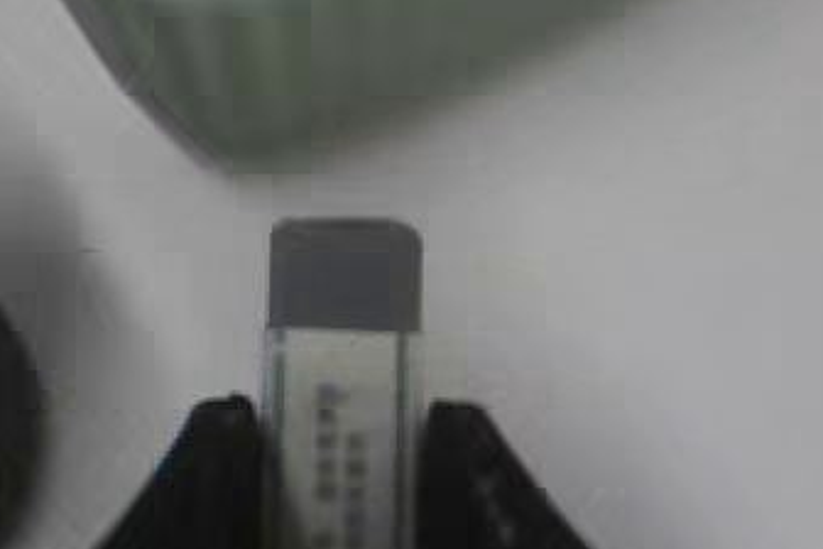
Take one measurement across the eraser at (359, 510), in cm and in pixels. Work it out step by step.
True size ≈ 1.3 cm
Edges: (266, 508), (416, 512)
Size in the image = sqrt((416 - 266)^2 + (512 - 508)^2) = 150 px
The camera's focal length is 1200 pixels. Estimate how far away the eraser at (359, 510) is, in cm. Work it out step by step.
Depth = focal length * true size / size in the image = 1200 * 1.3 / 150 = 10.4 cm
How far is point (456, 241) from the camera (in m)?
0.28
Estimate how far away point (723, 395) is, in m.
0.27
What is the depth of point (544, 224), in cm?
27.8
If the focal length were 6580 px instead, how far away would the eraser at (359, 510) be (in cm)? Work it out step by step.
Depth = focal length * true size / size in the image = 6580 * 1.3 / 150 = 57.0 cm
